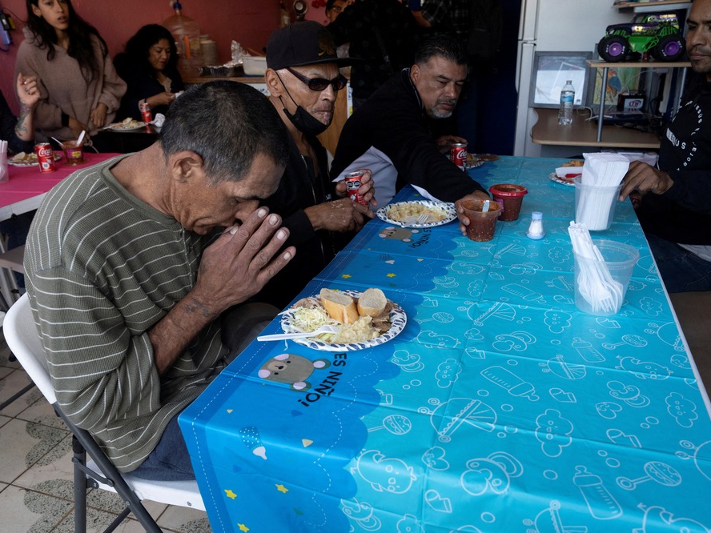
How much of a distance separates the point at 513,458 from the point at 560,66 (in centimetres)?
389

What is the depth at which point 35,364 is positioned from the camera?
3.64ft

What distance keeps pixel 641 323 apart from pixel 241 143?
102 centimetres

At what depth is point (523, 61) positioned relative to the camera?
4078mm

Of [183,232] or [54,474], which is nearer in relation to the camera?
[183,232]

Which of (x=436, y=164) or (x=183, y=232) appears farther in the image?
(x=436, y=164)

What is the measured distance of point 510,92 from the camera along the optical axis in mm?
5009

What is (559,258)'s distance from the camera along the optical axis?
1.60 m

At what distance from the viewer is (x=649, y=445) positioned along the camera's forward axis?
87cm

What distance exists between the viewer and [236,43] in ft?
17.6

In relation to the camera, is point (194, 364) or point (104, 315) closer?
point (104, 315)

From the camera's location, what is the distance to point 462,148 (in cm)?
244

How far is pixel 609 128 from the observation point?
3603 mm

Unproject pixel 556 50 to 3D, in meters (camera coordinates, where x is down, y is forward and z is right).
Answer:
(-1.64, 3.98, 1.53)

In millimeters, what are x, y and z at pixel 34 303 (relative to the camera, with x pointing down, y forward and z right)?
(86, 1203, -740)

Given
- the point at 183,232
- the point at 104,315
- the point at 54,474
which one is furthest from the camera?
the point at 54,474

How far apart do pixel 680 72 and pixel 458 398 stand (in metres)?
3.47

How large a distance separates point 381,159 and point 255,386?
1.83 m

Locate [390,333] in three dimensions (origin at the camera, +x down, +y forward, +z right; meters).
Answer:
(0.15, 1.17, 0.08)

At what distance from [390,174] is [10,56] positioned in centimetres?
321

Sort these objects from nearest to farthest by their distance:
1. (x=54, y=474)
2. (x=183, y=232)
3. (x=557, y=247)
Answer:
(x=183, y=232) < (x=557, y=247) < (x=54, y=474)

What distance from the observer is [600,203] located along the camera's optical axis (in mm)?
1742

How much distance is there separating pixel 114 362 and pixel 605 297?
112 cm
